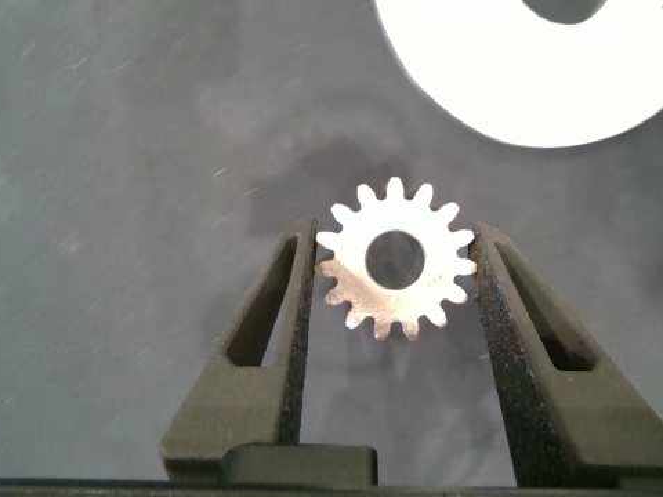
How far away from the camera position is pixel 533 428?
0.075 metres

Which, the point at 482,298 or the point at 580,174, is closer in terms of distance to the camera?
the point at 482,298

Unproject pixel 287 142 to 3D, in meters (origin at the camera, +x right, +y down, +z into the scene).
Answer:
(-0.016, -0.040, 0.169)

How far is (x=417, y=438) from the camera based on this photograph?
19.2 cm

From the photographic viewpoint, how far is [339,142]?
170 mm

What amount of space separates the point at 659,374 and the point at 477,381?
87 millimetres

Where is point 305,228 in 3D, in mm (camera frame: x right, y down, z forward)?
(-6, -5, 112)

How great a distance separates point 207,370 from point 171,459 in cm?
1.5

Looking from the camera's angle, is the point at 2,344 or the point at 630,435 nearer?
the point at 630,435

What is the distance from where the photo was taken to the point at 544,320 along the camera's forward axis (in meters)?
0.090

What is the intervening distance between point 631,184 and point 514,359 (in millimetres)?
141

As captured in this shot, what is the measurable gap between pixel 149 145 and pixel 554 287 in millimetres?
171

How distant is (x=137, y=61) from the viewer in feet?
0.528

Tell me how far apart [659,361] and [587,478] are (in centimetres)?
17.5

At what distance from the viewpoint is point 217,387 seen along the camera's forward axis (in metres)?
0.073

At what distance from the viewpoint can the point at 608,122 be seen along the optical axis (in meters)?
0.166

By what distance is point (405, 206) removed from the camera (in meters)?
0.112

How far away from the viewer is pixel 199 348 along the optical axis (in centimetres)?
18.0

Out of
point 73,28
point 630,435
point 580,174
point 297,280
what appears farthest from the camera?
point 580,174

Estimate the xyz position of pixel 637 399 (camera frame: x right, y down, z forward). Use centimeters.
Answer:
(4.9, 2.4, 6.9)

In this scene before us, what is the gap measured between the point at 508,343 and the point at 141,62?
0.152 metres

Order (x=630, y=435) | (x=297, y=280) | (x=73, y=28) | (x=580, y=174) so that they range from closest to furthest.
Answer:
(x=630, y=435), (x=297, y=280), (x=73, y=28), (x=580, y=174)
